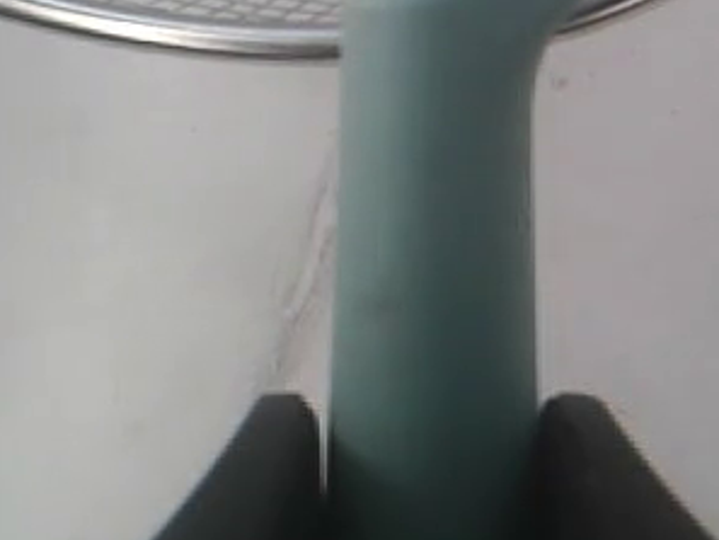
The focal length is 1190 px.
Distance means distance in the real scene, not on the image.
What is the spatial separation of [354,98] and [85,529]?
21.1cm

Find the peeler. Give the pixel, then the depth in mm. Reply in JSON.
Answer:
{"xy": [432, 289], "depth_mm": 105}

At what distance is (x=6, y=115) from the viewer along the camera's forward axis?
292 mm

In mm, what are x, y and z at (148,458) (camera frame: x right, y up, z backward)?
(-50, -44, -288)

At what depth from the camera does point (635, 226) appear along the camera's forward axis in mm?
247

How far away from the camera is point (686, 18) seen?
24.0 cm

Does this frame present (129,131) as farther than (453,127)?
Yes

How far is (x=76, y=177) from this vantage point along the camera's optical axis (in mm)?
287

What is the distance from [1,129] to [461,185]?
211mm

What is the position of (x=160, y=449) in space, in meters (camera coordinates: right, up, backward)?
(-0.047, -0.042, -0.287)

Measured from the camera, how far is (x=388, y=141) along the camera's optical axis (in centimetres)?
10.7

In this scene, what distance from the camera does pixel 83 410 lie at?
292mm

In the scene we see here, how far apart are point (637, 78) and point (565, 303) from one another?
0.164ft

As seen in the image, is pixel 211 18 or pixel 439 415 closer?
pixel 439 415

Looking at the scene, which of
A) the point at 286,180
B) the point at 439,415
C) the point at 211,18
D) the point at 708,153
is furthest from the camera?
the point at 286,180

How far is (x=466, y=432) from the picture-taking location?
104 millimetres

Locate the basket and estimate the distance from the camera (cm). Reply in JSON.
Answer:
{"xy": [131, 20], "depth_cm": 21.3}

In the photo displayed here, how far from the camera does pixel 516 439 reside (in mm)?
107

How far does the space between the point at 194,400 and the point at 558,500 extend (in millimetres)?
190
